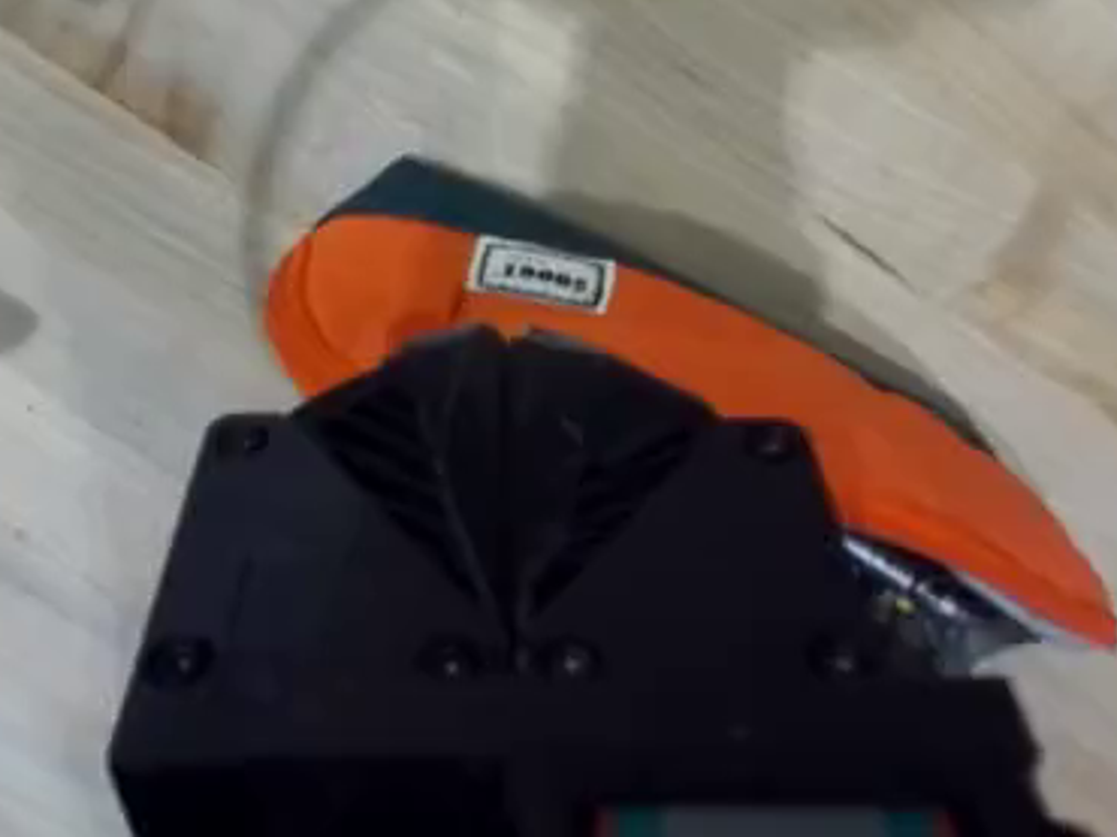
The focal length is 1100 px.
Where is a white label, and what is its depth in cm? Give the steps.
Position in the image: (529, 273)
Edge pixels: (473, 262), (610, 286)
Size in pixels = √((610 - 473)² + (286 - 262)²) = 139 px
Actual size ≈ 3.6 cm
Distance from the camera = focal length · actual size / size in pixels = 1100 · 3.6 / 139 = 28.5 cm
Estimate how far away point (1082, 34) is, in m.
0.307
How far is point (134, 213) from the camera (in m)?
0.331
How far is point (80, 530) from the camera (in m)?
0.356
